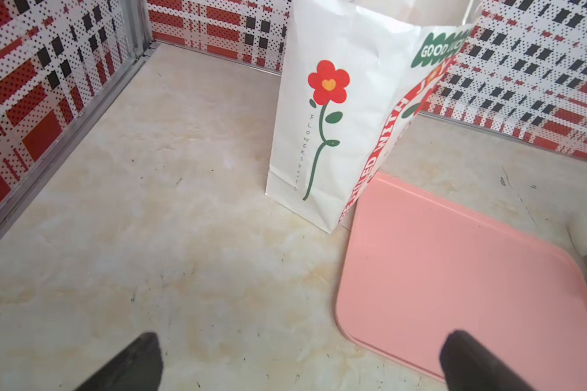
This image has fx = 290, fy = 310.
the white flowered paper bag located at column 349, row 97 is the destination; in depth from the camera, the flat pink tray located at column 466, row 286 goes closer
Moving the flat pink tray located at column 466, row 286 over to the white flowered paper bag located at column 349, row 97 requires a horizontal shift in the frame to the left.
